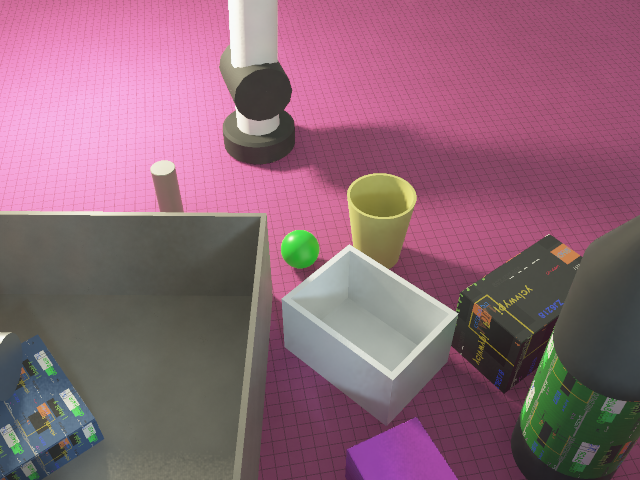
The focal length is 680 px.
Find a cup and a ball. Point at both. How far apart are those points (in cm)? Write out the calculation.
Cup: pixel (380, 203), depth ≈ 75.5 cm
Ball: pixel (300, 249), depth ≈ 72.7 cm
Gap in the image plane ≈ 10.2 cm
Depth gap = 75.5 - 72.7 = 2.8 cm
Distance = sqrt(gap in the image plane^2 + depth gap^2) = sqrt(10.2^2 + 2.8^2) = 10.6 cm
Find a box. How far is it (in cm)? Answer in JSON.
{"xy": [515, 312], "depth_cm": 60.8}
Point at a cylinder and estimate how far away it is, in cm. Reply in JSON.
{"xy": [166, 186], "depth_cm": 76.5}
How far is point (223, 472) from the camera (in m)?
0.584
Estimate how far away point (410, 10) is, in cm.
119.3
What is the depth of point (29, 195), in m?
0.844
